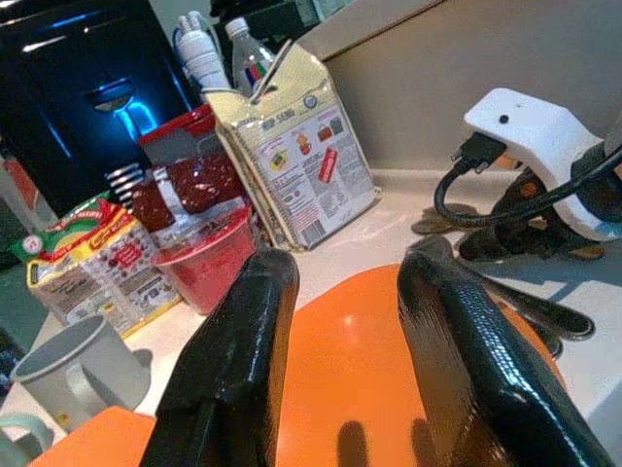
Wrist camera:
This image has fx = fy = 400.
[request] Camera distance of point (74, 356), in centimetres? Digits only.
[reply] 31.6
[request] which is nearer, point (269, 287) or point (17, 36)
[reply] point (269, 287)
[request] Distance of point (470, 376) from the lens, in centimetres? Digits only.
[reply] 6.0
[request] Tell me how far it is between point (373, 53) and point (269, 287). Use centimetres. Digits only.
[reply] 42.4
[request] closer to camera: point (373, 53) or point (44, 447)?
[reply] point (44, 447)
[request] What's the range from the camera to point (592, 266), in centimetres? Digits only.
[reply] 27.2
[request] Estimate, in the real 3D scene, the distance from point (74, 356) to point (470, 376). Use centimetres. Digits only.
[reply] 34.4
